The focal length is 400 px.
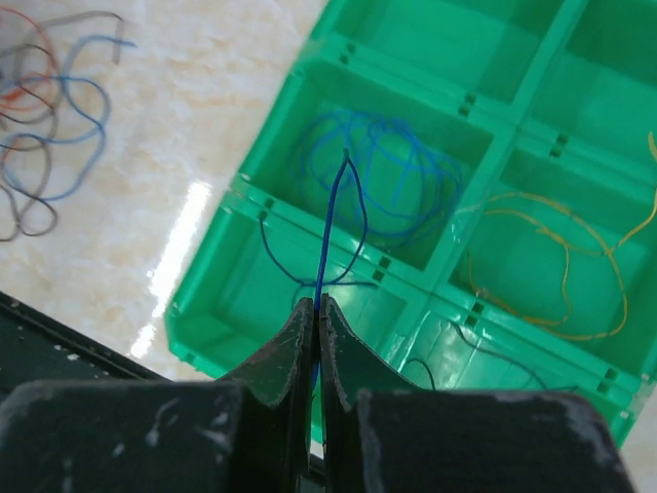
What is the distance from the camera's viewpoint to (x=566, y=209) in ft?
1.048

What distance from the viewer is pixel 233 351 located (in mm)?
311

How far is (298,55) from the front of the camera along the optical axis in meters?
0.328

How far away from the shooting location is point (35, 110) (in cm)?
39.6

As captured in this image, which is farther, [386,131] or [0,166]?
[0,166]

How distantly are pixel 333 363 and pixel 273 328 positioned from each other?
0.899 ft

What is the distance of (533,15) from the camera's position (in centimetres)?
31.4

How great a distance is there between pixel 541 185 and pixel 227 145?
0.266 m

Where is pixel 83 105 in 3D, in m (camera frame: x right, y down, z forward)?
(-0.240, -0.141, 0.389)

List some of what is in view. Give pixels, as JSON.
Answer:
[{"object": "blue cable", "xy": [326, 231]}]

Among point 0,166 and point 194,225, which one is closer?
point 194,225

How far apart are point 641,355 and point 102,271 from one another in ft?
1.474

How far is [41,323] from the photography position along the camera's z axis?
0.384 m

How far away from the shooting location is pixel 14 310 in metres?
0.389

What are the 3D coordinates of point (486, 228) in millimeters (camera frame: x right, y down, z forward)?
(131, -18, 333)

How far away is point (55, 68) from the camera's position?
0.395 m

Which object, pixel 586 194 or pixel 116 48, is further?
pixel 116 48

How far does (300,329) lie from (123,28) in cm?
41.4
